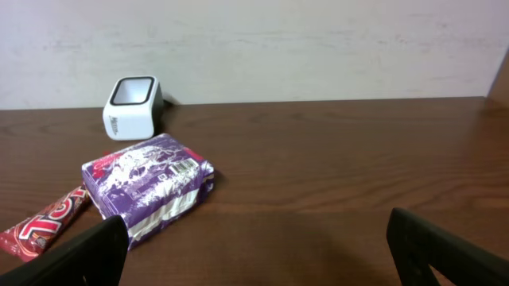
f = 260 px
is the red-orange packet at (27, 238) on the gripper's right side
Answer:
No.
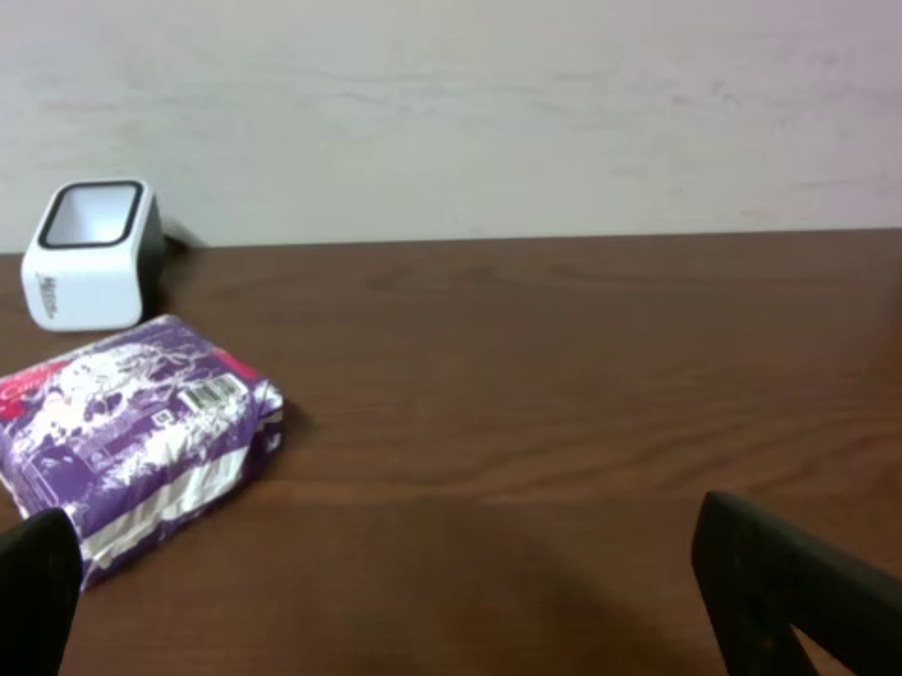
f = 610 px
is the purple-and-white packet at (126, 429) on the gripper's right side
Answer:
No.
